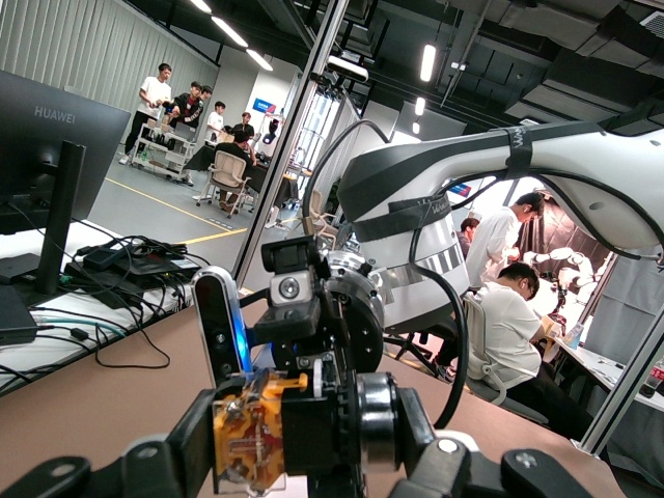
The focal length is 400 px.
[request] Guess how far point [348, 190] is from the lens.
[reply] Somewhere near 41 cm.
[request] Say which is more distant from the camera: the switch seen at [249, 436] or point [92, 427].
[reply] Point [92, 427] sits farther back.
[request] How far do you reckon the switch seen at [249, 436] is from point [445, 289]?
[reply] I get 28 cm.
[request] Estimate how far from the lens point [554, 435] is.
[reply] Looks like 119 cm.
